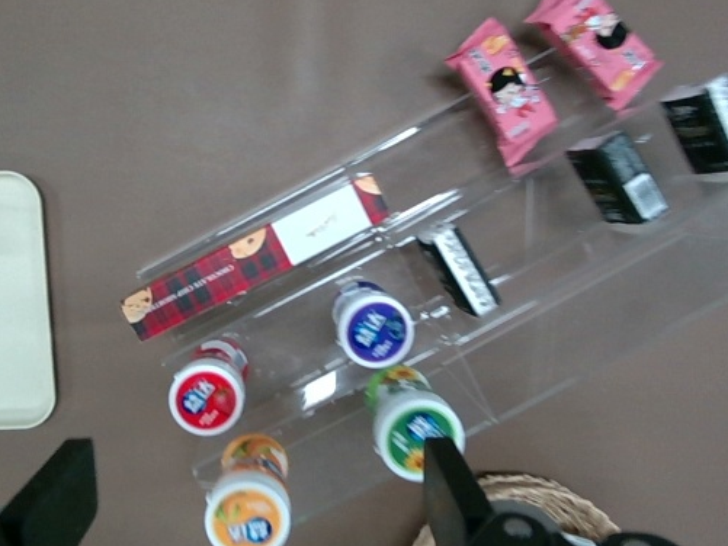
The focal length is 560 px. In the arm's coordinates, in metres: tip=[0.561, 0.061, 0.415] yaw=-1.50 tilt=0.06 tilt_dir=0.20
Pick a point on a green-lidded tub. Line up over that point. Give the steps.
Green-lidded tub: pixel (414, 429)
Going straight down, the gripper lands at: (296, 274)
Gap right in the image ≈ 0.078 m
Gap up in the image ≈ -0.076 m
Image right, in the arm's axes = (cos(yaw), sin(yaw)) = (cos(-1.50), sin(-1.50)) = (0.071, -0.997)
Image up, in the arm's axes = (-sin(yaw), cos(yaw)) = (0.997, 0.071)
Move = gap right * image right + gap up * image up = 0.078 * (0.071, -0.997) + (-0.076) * (0.997, 0.071) = (-0.070, -0.083) m
Goal = tip + move = (0.561, 0.061) + (-0.070, -0.083) = (0.491, -0.022) m
Length of the move = sqrt((-0.070)^2 + (-0.083)^2) = 0.109 m
Lined up already (within 0.02 m)? 0.109 >= 0.02, so no
